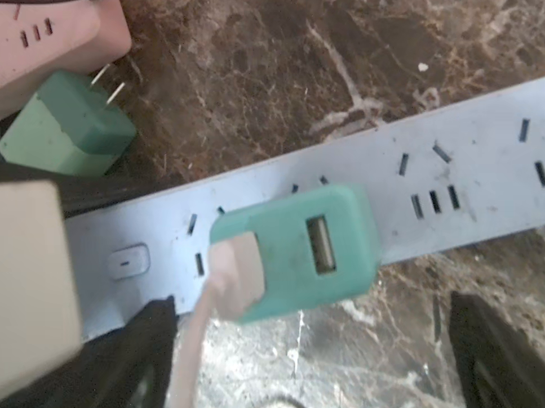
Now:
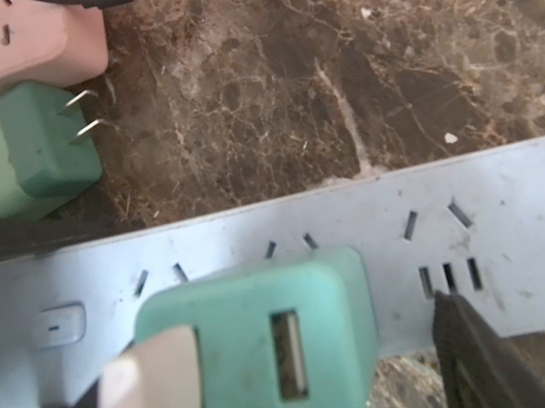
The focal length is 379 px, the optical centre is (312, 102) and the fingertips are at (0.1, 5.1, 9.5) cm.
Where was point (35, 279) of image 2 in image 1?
[104, 228]
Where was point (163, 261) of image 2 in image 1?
[208, 206]
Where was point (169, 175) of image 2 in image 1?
[196, 133]
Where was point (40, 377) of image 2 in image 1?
[121, 301]
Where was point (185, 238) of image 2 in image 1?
[224, 187]
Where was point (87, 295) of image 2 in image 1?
[148, 237]
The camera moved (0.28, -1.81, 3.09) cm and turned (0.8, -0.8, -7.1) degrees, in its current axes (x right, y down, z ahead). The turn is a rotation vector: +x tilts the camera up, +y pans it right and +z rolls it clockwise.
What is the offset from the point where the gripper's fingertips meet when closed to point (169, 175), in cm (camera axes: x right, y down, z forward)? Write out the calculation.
In image 1: (196, 133)
Lens distortion: small
Without the rotation = (196, 133) rotated by (-0.8, 0.8, 7.1) degrees = (198, 124)
Disparity in y = 124 − 175 = -51 px
Pixels from centre = 124 − 102 = 22 px
Depth = (focal length × move down − pixels from centre × move ahead) / disparity = (379 × (-1.81) − 22 × 3.09) / (-51) = (-685.99 − 67.98) / (-51) = -753.97 / (-51) = 14.8 cm
Right of the camera ≈ -5.6 cm
Down from the camera ≈ 2.7 cm
From the fingertips = (right, down, depth) − fingertips = (-5.6, 2.7, 14.8) − (0.1, 5.1, 9.5) = (-5.7, -2.4, 5.3) cm
Between the fingers? no
